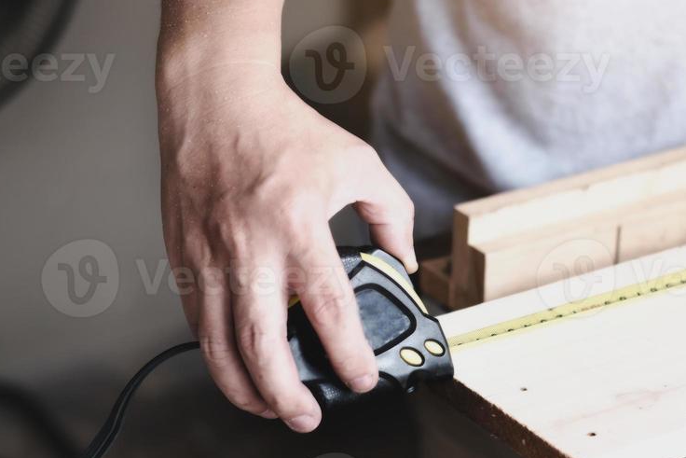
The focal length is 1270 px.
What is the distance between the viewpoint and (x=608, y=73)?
113cm

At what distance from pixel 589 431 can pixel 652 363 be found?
94mm

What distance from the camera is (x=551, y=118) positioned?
3.75 feet

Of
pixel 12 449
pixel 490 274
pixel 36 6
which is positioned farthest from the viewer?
pixel 12 449

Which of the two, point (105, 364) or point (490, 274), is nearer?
point (490, 274)

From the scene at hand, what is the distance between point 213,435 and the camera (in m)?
2.61

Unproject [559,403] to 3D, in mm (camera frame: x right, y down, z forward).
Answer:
(130, 105, 756)

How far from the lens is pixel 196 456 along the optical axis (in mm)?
2549

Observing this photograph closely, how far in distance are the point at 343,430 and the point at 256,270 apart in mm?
1912

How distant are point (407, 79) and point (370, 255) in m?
0.46

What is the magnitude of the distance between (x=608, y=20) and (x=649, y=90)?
8 cm

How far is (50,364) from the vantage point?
272 centimetres

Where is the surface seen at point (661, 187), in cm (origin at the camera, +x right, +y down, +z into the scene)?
(25, -3, 99)

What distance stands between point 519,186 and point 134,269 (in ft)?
5.53

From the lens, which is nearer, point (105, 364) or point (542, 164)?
point (542, 164)

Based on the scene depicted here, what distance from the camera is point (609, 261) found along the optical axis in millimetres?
969

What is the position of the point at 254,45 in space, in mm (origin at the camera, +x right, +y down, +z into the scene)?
(-55, -114, 806)

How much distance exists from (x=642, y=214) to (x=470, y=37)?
267 mm

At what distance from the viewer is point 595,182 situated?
3.23 feet

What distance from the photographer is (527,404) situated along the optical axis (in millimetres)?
757

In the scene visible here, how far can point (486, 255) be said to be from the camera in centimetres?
92

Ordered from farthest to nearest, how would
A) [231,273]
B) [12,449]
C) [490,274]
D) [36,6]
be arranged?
[12,449] > [36,6] > [490,274] > [231,273]

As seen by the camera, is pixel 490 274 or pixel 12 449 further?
pixel 12 449
